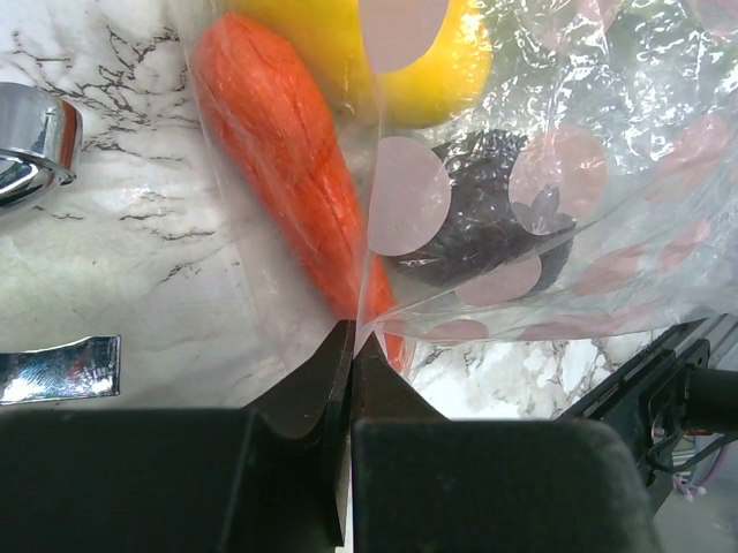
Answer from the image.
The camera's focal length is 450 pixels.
From where the picture was taken, pixel [130, 251] is about 14.2 centimetres away.
Of pixel [208, 220] and pixel [296, 457], nearest the camera position is pixel [296, 457].
Seen from the camera, pixel [293, 181] lies at a depth of 14.6 centimetres.
Pixel [631, 387] appears at a camera distance of 39.0 centimetres.
The camera is separated from pixel [38, 75] by 12.7 centimetres.
Seen from the camera, pixel [275, 364] lies at a depth of 17.3 centimetres.
